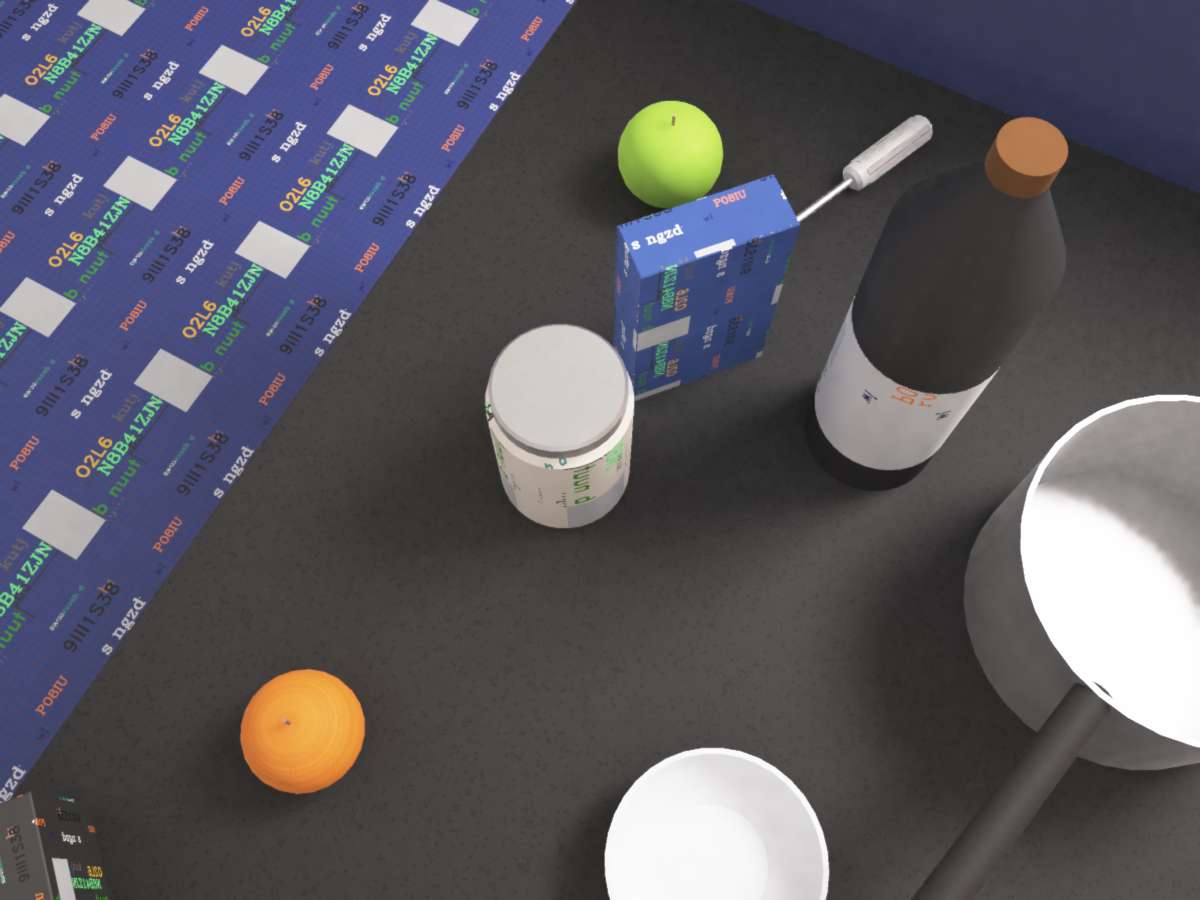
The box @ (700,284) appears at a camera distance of 65 cm.
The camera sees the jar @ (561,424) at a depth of 62 cm.
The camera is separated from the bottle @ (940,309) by 54 cm.
